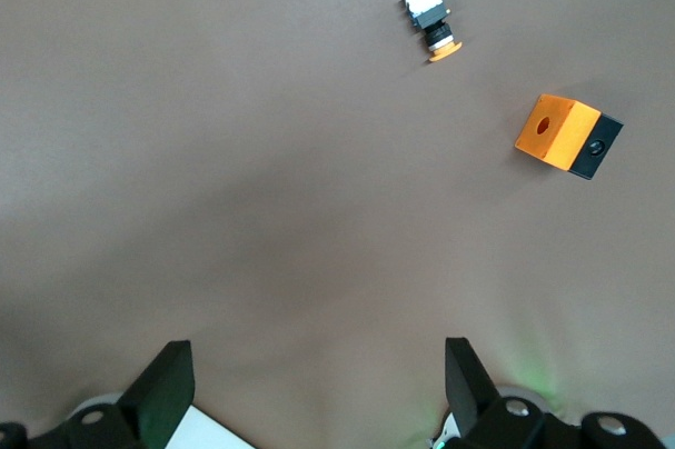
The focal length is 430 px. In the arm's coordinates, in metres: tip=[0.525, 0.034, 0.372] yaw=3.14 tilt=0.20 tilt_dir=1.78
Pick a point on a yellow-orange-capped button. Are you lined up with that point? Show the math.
Yellow-orange-capped button: at (435, 21)
Spot straight below the gripper: (321, 145)
Gap right in the image ≈ 0.126 m
Gap up in the image ≈ 0.138 m
Image right, in the arm's axes = (cos(yaw), sin(yaw)) = (cos(3.14), sin(3.14)) = (-1.000, 0.002)
Image up, in the arm's axes = (-sin(yaw), cos(yaw)) = (-0.002, -1.000)
Move = gap right · image right + gap up · image up = 0.126 · (-1.000, 0.002) + 0.138 · (-0.002, -1.000) = (-0.126, -0.138) m
Target = tip + move = (0.525, 0.034) + (-0.126, -0.138) = (0.399, -0.104) m
Length of the move = √((-0.126)² + (-0.138)²) = 0.187 m
Lined up (within 0.02 m)? 0.187 ≥ 0.02, so no
